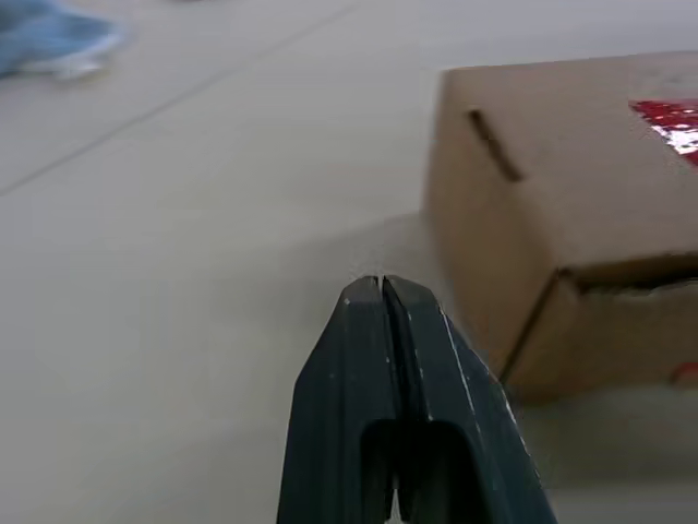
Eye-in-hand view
Q1. Depth estimate for the point at (665, 260), please. Report lengths in millimeters. Just the number.
A1. 91

Q2. camera to the box seen at (566, 207) distance pls
Report lengths in millimeters. Just the number.
A2. 104

Q3. Could you estimate how far the point at (569, 126) is from the camera, in millimeters? Just the number.
A3. 133

Q4. What distance separates the point at (543, 289) from the camera, in millimeters? Just the number.
A4. 98

